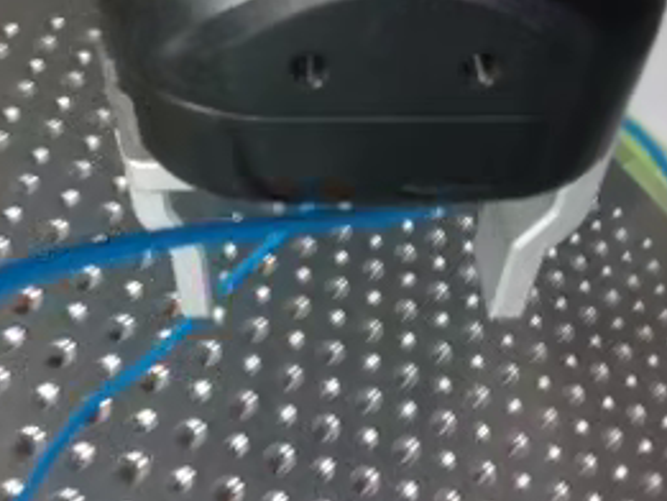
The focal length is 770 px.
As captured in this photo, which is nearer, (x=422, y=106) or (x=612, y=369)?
(x=422, y=106)

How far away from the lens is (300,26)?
0.075 m

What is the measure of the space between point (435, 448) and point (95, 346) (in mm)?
115

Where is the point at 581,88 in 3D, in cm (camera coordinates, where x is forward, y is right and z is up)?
(8.3, 2.6, 1.7)

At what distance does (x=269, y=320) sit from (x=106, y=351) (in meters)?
0.057

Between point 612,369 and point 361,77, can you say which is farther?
point 612,369

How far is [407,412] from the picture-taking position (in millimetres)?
264

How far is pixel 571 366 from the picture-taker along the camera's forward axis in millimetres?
310

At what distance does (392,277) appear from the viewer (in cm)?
29.8

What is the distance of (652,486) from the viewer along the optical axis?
11.51 inches

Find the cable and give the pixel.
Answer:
(62, 267)

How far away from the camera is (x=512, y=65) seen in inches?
3.13

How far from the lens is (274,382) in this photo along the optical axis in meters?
0.248

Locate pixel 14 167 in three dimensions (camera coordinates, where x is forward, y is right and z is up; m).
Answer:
(0.255, -0.106, 0.028)

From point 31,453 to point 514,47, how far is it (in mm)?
175

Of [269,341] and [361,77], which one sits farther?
[269,341]

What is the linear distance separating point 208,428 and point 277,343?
41 millimetres

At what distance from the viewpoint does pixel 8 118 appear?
0.269m
